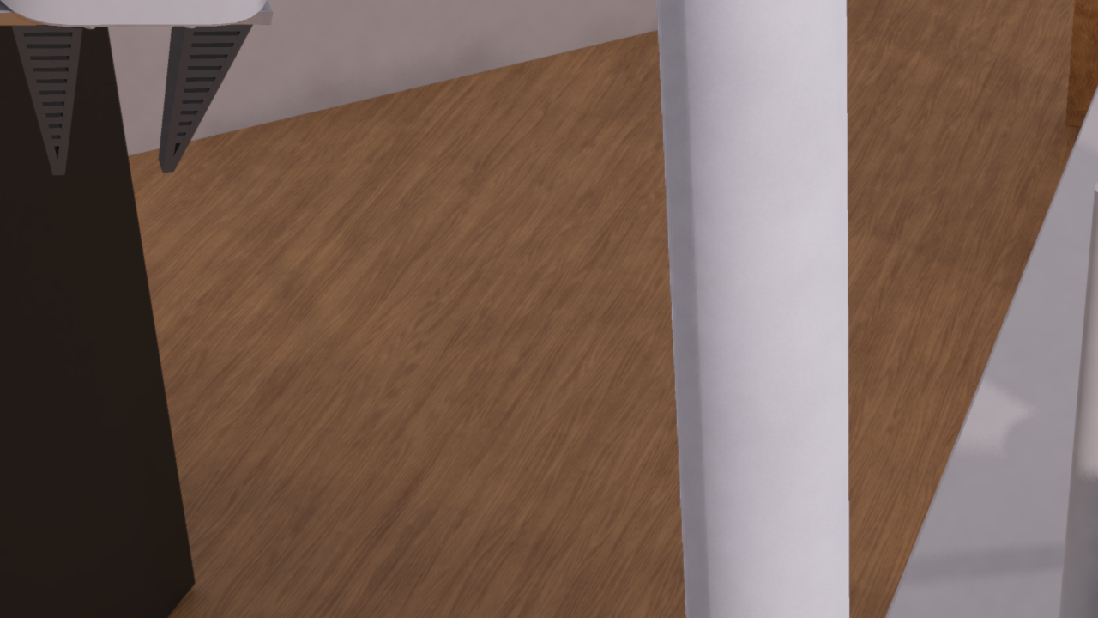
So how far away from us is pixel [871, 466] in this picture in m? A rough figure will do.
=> 2.9
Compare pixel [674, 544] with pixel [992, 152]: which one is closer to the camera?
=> pixel [674, 544]
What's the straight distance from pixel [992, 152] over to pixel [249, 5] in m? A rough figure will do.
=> 2.9
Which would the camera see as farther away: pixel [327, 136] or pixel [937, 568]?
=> pixel [327, 136]
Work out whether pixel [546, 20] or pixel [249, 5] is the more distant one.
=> pixel [546, 20]
